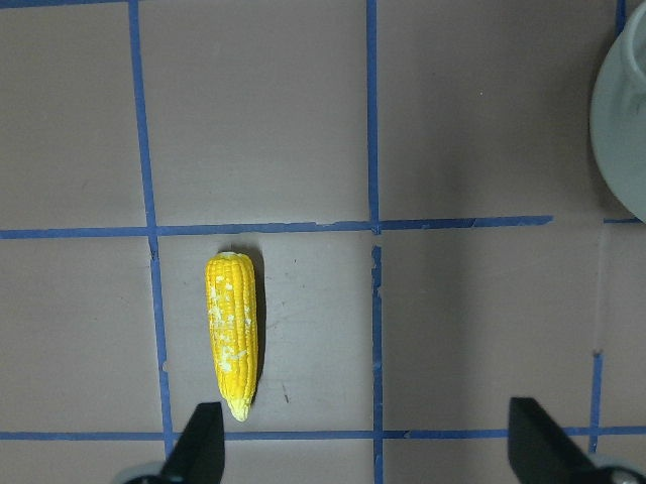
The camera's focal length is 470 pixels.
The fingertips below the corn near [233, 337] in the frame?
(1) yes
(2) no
(1)

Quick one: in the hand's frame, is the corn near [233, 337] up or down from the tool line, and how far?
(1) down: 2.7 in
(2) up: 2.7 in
(1)

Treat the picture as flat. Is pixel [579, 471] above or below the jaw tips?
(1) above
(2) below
(2)

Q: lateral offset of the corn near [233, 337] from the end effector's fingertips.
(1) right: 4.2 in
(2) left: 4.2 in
(2)

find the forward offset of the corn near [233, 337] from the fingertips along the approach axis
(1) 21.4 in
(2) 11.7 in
(2)

